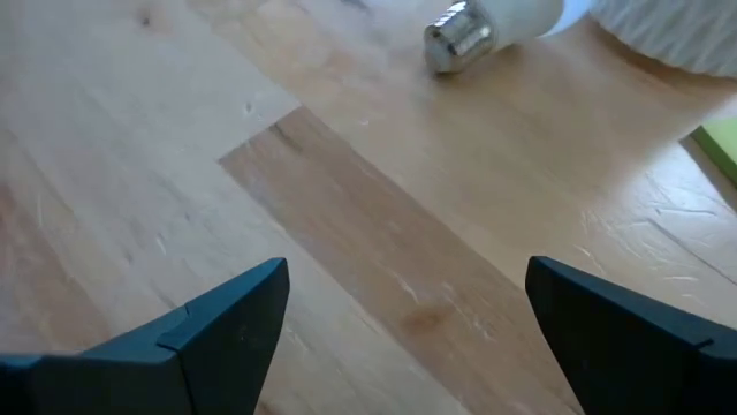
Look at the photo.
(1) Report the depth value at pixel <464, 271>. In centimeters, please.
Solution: About 13 centimeters.
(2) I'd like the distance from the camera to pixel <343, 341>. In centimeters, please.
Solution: About 12 centimeters.
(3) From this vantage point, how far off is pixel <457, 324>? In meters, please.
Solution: About 0.12 meters.
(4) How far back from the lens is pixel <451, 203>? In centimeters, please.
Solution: About 15 centimeters.
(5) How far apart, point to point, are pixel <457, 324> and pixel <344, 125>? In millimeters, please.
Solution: About 92 millimeters.
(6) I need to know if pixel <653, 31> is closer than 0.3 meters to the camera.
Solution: Yes.
